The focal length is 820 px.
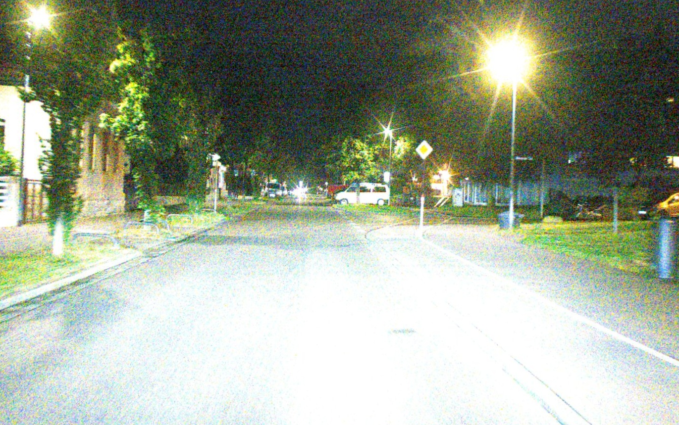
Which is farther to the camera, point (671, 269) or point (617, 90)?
point (617, 90)

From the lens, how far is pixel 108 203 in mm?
34641

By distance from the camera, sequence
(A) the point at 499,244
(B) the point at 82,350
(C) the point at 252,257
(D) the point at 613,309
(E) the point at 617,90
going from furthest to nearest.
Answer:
1. (E) the point at 617,90
2. (A) the point at 499,244
3. (C) the point at 252,257
4. (D) the point at 613,309
5. (B) the point at 82,350

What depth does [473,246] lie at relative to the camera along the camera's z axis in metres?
22.2

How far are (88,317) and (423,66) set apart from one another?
58423mm

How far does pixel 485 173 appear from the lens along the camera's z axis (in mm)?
59710

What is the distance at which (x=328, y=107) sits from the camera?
71.0 m

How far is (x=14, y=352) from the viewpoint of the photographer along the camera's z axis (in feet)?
24.8

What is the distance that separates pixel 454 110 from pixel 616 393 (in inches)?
2007

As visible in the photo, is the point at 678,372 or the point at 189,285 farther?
the point at 189,285

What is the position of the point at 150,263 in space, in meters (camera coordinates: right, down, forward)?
(-3.94, 1.00, 16.94)

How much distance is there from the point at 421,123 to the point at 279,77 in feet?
58.9

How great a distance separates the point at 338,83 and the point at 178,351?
212 ft

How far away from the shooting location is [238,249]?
2055cm

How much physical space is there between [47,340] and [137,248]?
11.5 meters

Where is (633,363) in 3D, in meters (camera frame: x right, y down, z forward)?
(2.60, 1.28, 7.30)

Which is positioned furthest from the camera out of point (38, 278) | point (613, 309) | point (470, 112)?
point (470, 112)

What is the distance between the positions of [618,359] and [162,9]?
1910 centimetres

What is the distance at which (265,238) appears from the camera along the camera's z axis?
25.1m

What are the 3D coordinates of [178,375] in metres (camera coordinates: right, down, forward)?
(-1.34, 1.28, 6.78)

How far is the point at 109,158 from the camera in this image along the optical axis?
35.1 meters

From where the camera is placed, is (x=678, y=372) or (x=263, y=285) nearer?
(x=678, y=372)

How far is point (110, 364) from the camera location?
7.00 m
